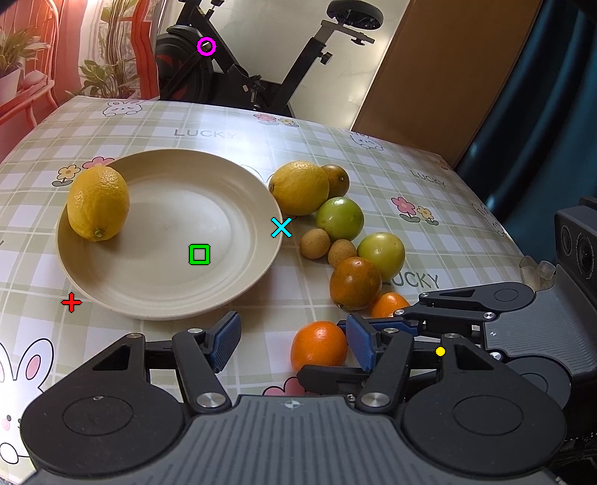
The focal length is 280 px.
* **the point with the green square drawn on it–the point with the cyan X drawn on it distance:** 71 millimetres
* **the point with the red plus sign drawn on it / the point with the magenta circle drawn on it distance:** 1118 millimetres
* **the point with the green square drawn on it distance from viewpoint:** 216 millimetres
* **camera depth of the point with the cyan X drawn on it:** 227 millimetres
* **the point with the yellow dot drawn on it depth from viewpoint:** 86 millimetres
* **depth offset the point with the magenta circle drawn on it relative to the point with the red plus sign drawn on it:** 693 millimetres
